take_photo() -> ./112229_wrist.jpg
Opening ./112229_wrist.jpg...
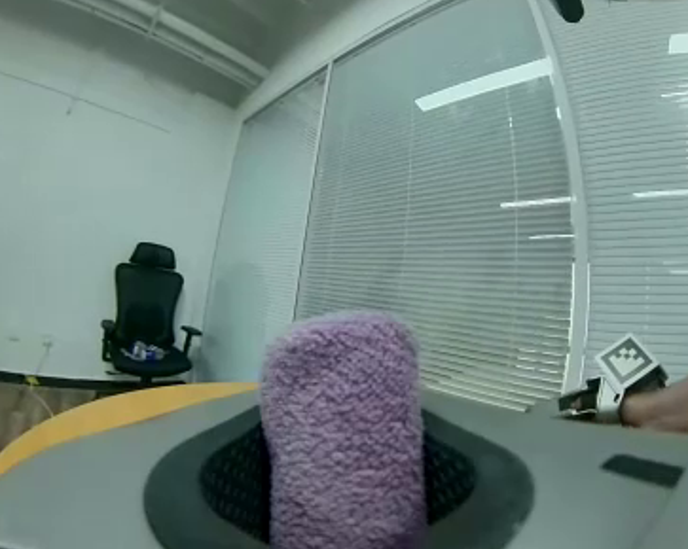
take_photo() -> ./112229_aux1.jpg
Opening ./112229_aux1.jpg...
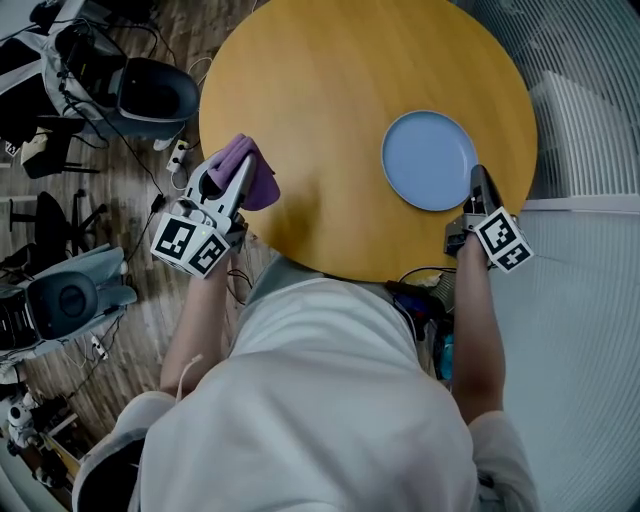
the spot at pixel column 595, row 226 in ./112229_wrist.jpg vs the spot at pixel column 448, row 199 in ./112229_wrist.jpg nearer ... the spot at pixel column 595, row 226 in ./112229_wrist.jpg
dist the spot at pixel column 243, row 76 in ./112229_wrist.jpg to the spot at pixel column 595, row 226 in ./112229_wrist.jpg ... 2.7 metres
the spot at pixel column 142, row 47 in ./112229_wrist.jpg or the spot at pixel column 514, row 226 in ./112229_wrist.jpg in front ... the spot at pixel column 514, row 226 in ./112229_wrist.jpg
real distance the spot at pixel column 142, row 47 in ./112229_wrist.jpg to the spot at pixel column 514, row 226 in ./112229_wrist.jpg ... 3.1 metres
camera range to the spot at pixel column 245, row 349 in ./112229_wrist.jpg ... 1.6 metres
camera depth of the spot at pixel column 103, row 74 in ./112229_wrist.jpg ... 1.6 metres
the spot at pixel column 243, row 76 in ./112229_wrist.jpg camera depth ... 2.1 metres
